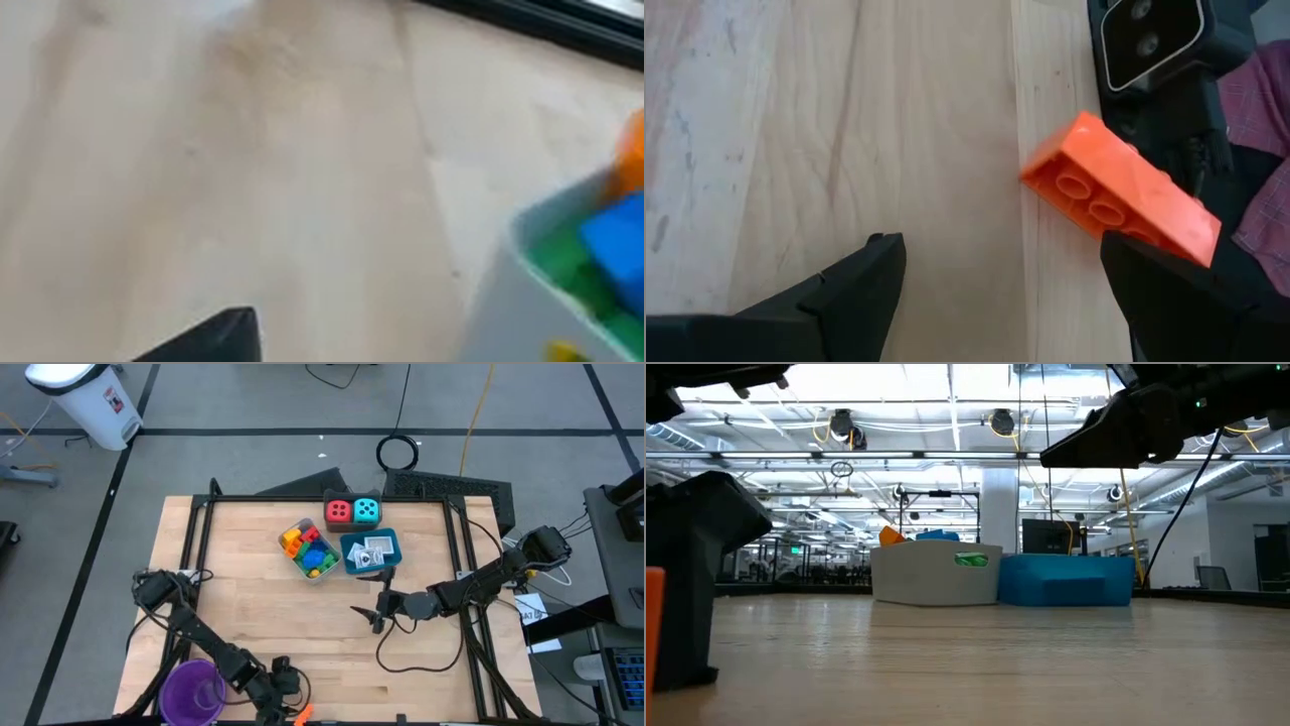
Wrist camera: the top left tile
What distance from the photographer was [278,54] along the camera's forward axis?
464mm

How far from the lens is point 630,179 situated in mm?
308

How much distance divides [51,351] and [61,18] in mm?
209

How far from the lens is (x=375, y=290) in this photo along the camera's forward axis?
0.34 metres

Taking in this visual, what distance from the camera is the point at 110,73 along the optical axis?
400 millimetres

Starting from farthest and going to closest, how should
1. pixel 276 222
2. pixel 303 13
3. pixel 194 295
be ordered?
1. pixel 303 13
2. pixel 276 222
3. pixel 194 295

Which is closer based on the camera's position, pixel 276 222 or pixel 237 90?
pixel 276 222

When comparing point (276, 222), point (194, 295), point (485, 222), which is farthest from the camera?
point (485, 222)

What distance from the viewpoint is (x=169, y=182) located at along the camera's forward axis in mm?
352

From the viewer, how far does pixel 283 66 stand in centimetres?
45.7

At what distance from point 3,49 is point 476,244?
0.24 meters

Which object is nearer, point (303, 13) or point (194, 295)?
point (194, 295)

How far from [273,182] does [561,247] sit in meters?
0.14

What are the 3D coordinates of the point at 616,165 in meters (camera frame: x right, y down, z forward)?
(0.123, -0.007, 0.311)

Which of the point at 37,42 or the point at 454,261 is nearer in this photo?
the point at 454,261

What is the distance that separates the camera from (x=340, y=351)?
30.3 centimetres

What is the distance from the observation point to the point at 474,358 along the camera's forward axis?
28.0 centimetres

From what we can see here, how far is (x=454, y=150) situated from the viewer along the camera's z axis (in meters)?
0.44

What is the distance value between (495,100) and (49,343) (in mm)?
326

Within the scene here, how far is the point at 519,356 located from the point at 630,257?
52mm

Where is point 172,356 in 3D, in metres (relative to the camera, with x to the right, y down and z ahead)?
(-0.016, 0.020, 0.092)

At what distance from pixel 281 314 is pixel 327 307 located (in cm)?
2.0

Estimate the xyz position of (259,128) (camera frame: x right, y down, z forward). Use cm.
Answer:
(-2.9, -2.5, 40.2)
